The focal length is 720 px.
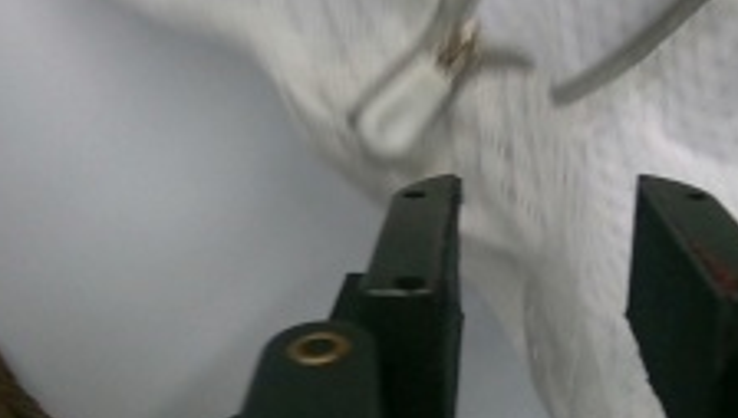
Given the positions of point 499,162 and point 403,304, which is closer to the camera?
point 403,304

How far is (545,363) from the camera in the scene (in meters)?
0.156

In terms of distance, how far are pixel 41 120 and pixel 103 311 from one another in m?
0.055

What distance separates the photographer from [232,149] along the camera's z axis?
0.191 meters

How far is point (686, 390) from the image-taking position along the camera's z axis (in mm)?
76

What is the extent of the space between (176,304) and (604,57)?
0.416 ft

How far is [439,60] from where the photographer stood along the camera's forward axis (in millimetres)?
173

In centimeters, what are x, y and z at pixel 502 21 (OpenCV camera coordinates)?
(3.6, -5.0, 18.7)

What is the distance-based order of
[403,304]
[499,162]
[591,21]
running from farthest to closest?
[591,21] > [499,162] > [403,304]

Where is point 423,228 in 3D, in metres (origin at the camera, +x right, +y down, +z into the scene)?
(0.007, 0.002, 0.088)

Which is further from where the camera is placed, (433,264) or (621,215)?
(621,215)

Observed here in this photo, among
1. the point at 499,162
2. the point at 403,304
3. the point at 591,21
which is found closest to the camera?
the point at 403,304

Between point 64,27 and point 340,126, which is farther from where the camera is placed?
point 64,27

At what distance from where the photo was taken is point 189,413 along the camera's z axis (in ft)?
0.559

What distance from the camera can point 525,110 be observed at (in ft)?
0.556

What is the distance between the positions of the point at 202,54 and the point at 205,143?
0.026m

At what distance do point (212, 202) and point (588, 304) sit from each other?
9.6cm

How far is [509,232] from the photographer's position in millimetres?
159

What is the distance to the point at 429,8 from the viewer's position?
180 mm

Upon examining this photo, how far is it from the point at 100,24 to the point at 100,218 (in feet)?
0.185

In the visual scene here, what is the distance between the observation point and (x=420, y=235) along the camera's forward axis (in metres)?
0.086

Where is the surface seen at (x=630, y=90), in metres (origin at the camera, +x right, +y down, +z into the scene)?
(0.071, -0.032, 0.184)

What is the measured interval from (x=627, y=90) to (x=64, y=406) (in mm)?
158
